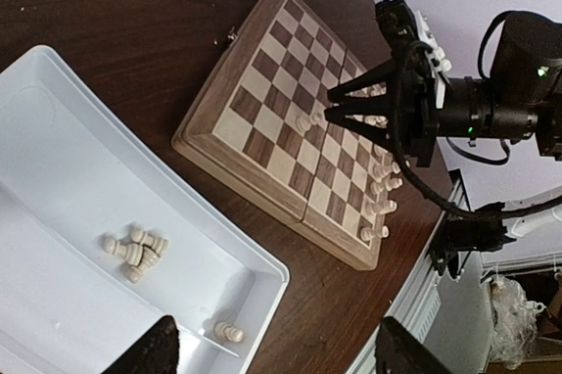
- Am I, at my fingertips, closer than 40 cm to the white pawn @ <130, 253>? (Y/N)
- Y
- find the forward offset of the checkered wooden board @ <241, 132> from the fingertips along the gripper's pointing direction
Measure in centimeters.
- around 21.9 cm
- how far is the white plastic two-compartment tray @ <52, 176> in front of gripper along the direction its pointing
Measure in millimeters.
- around 112 mm
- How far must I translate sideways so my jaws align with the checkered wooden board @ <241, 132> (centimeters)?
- 3.4 cm to the left
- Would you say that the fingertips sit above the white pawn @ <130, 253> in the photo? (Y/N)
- N
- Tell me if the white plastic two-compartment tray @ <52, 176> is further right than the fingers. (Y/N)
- N
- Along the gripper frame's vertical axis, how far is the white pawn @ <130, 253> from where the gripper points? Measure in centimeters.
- 6.0 cm down
